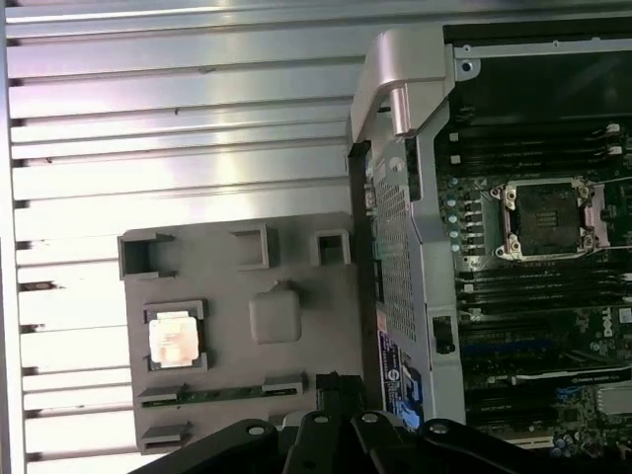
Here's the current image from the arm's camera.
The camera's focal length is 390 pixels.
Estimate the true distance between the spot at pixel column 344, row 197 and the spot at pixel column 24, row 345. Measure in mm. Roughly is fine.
334mm
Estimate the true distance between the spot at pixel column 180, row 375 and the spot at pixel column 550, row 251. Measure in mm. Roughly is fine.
363mm
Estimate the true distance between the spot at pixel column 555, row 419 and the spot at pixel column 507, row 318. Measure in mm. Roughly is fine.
102mm
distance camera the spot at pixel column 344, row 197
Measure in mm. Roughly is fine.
377mm
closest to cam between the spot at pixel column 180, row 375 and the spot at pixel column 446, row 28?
the spot at pixel column 446, row 28
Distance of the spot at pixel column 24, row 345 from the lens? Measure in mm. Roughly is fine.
365mm
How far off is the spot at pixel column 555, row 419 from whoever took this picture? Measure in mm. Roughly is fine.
354mm
